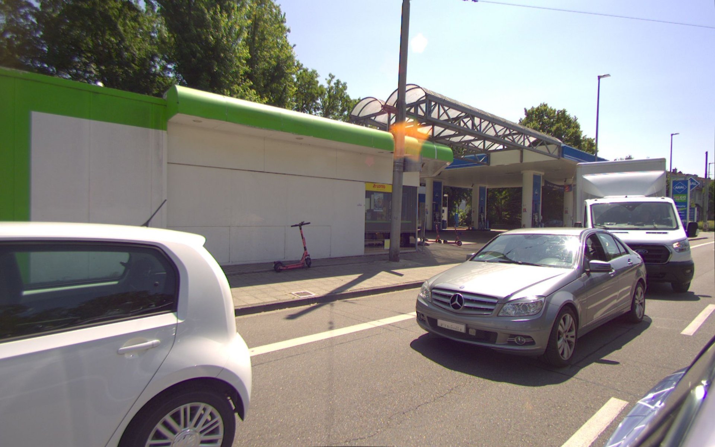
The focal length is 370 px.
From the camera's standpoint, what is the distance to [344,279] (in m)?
8.67

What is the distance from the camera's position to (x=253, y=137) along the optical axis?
9813 mm

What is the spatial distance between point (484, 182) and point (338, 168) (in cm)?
2993

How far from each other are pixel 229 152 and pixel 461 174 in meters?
24.3

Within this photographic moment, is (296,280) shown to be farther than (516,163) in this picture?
No

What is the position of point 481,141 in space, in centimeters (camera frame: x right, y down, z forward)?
(808, -469, 2319)

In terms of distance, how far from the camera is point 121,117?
25.2 ft

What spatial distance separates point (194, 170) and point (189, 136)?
79 centimetres

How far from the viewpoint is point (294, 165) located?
10577 millimetres

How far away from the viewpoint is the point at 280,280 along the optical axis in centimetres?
823

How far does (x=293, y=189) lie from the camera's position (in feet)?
34.9

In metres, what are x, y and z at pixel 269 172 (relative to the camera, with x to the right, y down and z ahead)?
(-2.28, -1.23, 10.11)

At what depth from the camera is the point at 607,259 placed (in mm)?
5107

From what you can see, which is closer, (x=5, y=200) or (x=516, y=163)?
(x=5, y=200)

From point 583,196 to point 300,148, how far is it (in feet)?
28.4

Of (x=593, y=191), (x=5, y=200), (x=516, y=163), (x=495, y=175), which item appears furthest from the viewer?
(x=495, y=175)

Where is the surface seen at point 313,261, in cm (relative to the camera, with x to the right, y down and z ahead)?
(-114, 116, 1062)

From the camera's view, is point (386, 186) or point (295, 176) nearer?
point (295, 176)

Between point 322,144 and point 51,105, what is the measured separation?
20.7ft

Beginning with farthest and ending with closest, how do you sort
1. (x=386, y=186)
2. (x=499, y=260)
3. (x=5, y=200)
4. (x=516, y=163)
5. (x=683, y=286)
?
(x=516, y=163), (x=386, y=186), (x=683, y=286), (x=5, y=200), (x=499, y=260)

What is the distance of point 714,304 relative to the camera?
22.1ft

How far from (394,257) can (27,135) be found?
30.0 feet

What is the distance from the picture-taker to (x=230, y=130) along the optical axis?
934 centimetres
